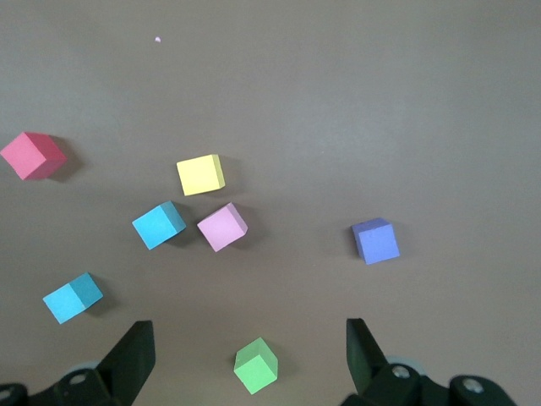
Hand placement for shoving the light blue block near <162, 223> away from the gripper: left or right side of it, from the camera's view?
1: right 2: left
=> 1
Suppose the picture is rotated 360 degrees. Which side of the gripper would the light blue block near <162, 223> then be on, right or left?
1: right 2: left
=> 2
